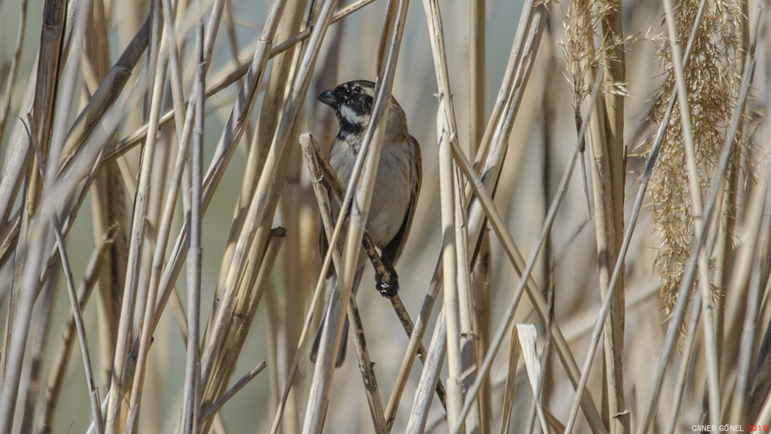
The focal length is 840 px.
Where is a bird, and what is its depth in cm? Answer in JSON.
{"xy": [387, 180], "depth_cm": 41.4}
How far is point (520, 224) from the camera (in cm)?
38.2
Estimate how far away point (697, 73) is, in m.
0.260
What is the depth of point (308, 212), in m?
0.358
